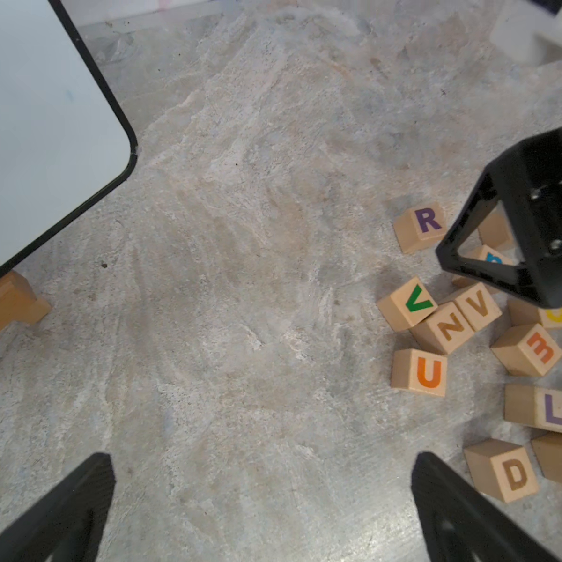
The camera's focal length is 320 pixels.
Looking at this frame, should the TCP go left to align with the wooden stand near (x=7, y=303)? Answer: yes
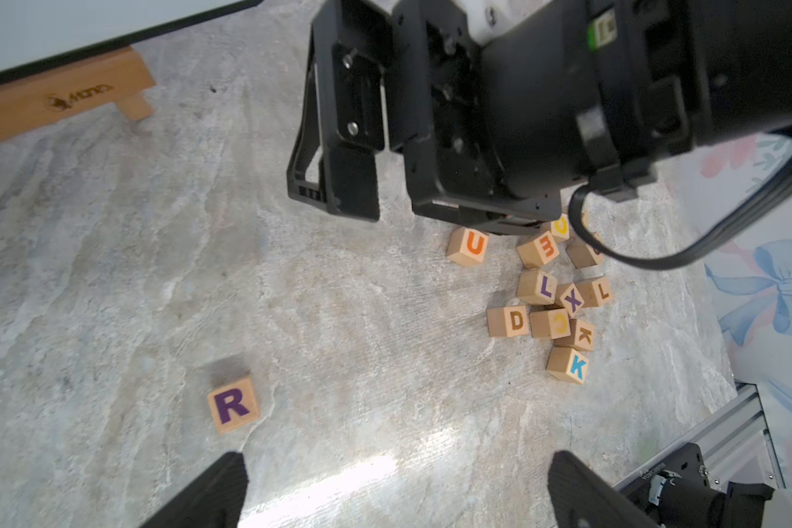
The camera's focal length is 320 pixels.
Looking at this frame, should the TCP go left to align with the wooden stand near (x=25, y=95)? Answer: yes
